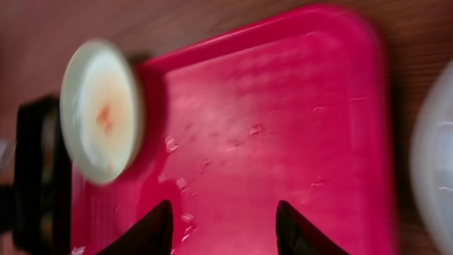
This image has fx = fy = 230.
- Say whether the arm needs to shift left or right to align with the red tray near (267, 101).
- Right.
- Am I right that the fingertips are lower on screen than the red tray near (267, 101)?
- Yes.
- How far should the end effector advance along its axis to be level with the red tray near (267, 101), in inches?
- 4.6 inches.
